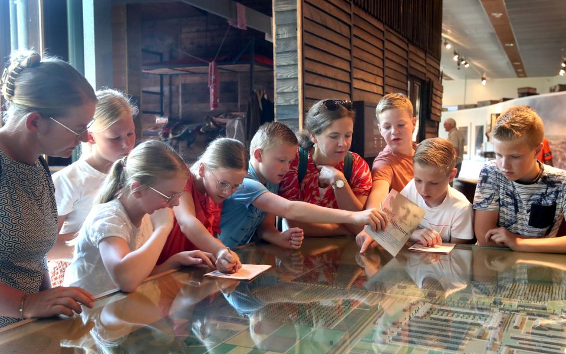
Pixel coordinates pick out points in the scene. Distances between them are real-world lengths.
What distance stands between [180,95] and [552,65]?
15.0m

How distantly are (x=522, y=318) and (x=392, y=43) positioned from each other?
653 cm

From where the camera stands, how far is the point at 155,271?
5.90 feet

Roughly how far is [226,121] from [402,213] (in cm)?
564

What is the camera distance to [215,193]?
2089 mm

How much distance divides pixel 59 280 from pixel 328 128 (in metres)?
1.41

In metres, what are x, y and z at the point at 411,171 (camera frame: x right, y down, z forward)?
(0.73, -0.03, 2.90)

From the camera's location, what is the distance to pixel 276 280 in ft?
5.38

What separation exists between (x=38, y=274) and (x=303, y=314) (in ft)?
2.81

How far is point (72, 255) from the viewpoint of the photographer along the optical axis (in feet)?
6.79

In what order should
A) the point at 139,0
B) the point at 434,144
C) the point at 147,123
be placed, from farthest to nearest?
the point at 147,123 → the point at 139,0 → the point at 434,144

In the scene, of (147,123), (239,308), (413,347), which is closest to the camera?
(413,347)

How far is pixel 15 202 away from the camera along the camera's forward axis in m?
1.44

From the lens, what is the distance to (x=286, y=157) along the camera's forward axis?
2.30 meters

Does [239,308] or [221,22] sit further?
[221,22]

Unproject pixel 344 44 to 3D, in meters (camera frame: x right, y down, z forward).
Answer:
(0.64, -1.37, 5.29)

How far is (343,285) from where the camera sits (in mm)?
1571

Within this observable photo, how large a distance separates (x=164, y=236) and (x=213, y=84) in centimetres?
579

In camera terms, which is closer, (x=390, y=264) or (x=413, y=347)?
(x=413, y=347)

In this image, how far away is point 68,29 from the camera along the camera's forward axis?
3484mm

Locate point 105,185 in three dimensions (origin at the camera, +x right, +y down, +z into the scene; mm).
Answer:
(-642, 30, 1859)

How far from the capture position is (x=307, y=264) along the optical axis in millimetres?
1897

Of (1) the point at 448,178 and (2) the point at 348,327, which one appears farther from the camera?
(1) the point at 448,178
